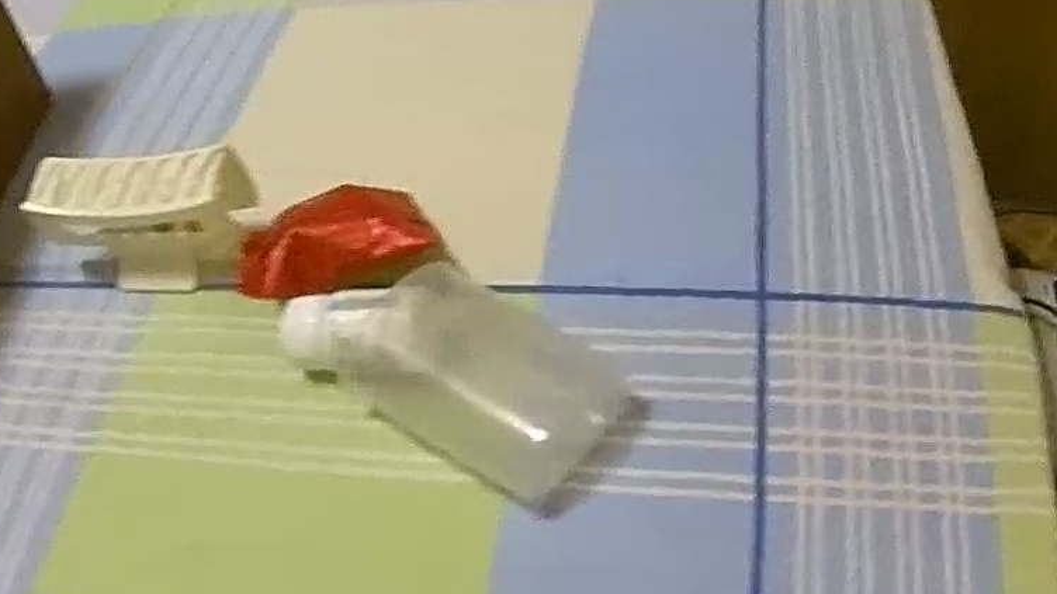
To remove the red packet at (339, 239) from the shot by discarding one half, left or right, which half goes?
left

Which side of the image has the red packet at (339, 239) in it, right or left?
left

